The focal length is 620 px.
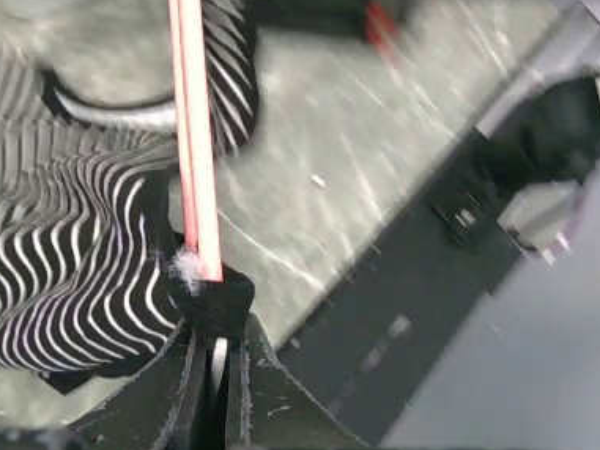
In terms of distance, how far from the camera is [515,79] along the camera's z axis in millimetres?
720

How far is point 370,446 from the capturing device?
34 millimetres

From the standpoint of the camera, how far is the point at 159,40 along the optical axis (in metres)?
0.541

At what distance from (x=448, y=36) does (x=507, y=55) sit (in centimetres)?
8.4

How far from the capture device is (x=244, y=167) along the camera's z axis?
54.4 centimetres

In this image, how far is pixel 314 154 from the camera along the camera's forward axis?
0.578m

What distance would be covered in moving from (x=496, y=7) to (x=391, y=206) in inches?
12.12

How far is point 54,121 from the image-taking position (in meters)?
0.454

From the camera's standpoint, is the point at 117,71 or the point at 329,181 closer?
the point at 117,71

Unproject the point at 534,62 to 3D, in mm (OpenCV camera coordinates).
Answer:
(265, -185, 726)

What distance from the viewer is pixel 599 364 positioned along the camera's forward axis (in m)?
0.659

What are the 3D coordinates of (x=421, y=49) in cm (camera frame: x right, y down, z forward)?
(12.7, -18.6, 67.1)

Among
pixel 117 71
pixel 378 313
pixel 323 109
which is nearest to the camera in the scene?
pixel 117 71

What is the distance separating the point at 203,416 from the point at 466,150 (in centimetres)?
60.6

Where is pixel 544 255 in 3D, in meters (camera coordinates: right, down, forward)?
(0.255, 0.033, 0.665)

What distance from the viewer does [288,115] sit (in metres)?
0.578

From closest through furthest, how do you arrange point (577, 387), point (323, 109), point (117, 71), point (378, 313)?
1. point (117, 71)
2. point (378, 313)
3. point (323, 109)
4. point (577, 387)

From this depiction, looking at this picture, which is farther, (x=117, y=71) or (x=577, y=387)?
(x=577, y=387)

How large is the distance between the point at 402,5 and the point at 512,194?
382 millimetres

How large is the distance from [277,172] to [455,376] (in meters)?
0.250

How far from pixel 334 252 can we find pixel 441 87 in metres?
0.234

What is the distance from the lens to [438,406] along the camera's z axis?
561 mm

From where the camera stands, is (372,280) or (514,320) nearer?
(372,280)
